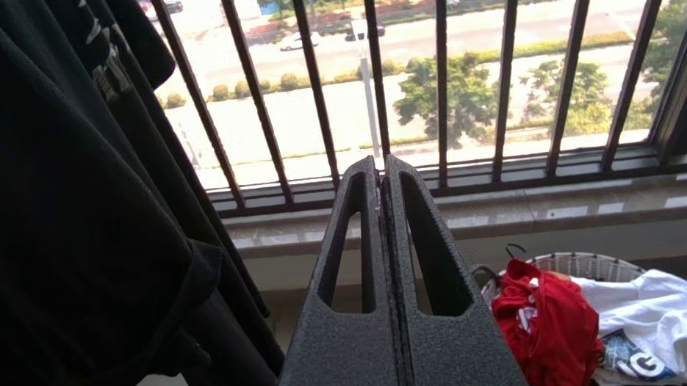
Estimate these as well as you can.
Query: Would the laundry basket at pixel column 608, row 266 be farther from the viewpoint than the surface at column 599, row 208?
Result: no
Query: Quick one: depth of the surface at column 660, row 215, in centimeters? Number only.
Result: 115.3
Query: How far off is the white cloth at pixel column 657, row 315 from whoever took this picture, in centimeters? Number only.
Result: 85.1
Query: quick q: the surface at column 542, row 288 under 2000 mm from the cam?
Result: yes
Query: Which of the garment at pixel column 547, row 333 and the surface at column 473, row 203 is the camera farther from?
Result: surface at column 473, row 203
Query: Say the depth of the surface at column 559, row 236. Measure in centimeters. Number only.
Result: 122.1
